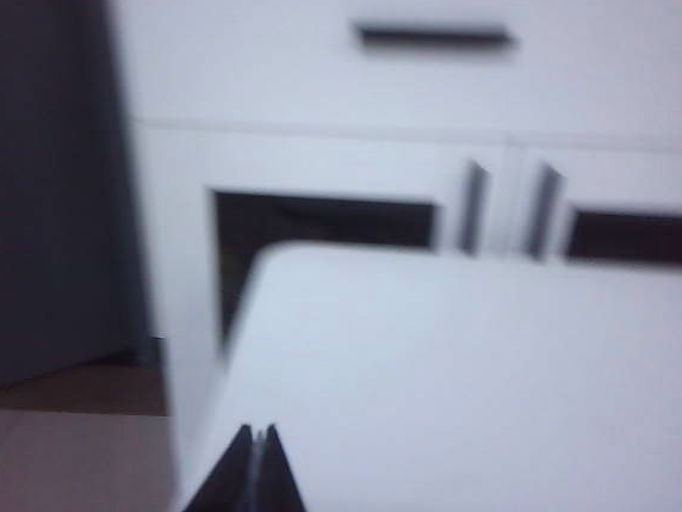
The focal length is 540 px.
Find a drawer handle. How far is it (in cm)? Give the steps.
Location: (482, 37)
Opposite edges: (358, 34), (512, 39)
Span in pixels = √((512 - 358)² + (39 - 34)²) = 154 px
True span ≈ 14.6 cm
Depth = focal length · true span / span in pixels = 540 · 14.6 / 154 = 51.2 cm
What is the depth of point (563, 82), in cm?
53.8
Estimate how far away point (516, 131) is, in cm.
56.0
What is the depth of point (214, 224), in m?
0.622
